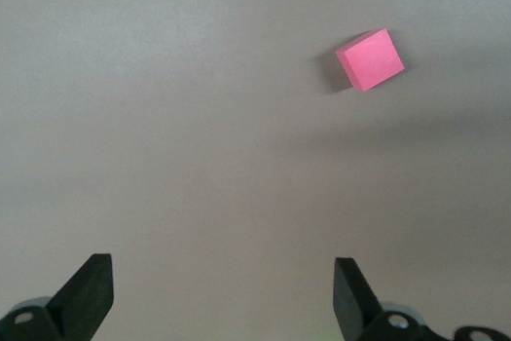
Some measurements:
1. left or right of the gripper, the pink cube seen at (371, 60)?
right
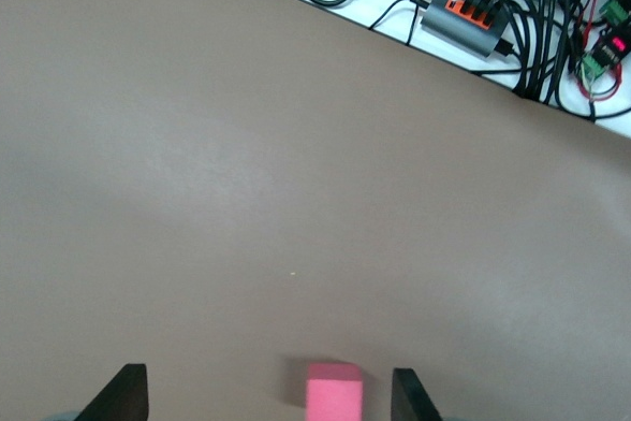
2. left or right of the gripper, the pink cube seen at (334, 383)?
right
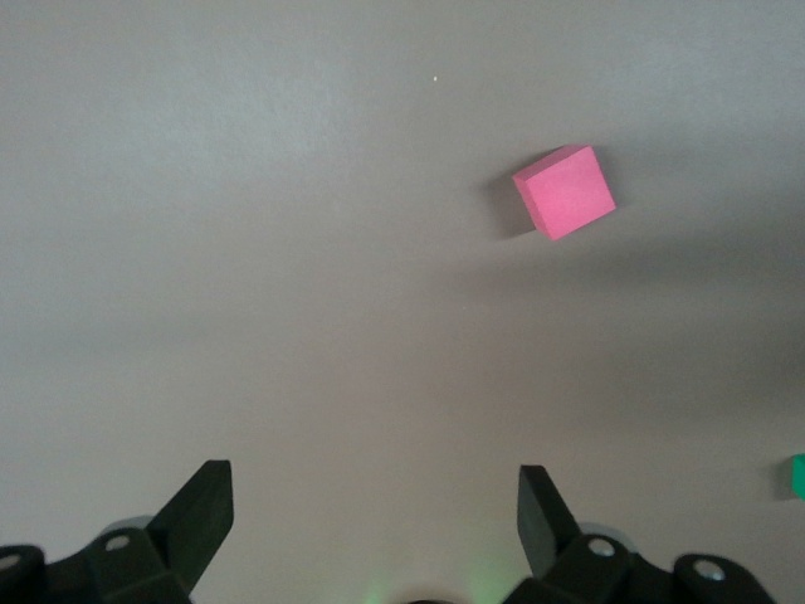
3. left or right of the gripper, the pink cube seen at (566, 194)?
right
